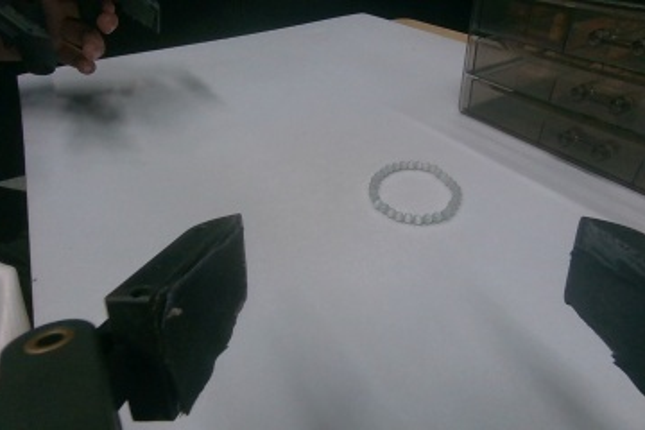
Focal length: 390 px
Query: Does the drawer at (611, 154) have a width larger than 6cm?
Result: No.
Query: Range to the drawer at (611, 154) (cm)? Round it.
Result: 26
